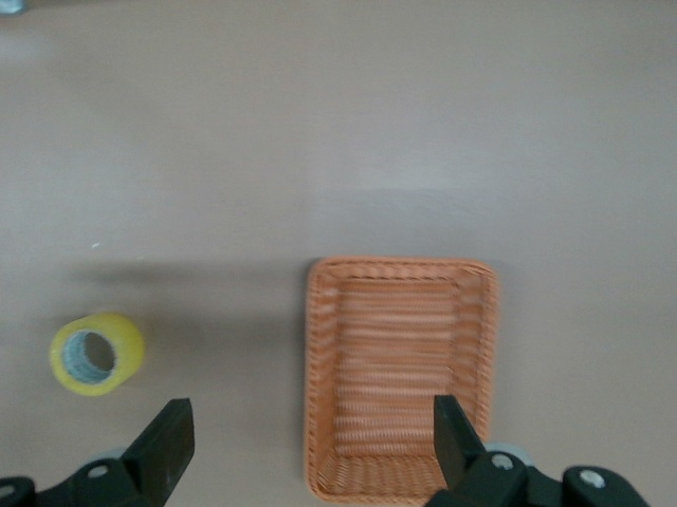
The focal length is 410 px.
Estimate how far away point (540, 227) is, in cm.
57.3
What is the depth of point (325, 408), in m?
0.573
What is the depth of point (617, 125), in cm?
55.8
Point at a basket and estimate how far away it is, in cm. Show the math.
Pixel: (402, 370)
Edges: (305, 379), (491, 383)
Size in pixels = √((491 - 305)² + (383 - 379)²) = 186 px
True size ≈ 24.3 cm
Depth = focal length × true size / size in pixels = 410 × 24.3 / 186 = 53.6 cm
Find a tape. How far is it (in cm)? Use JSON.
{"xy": [96, 354], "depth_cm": 59.9}
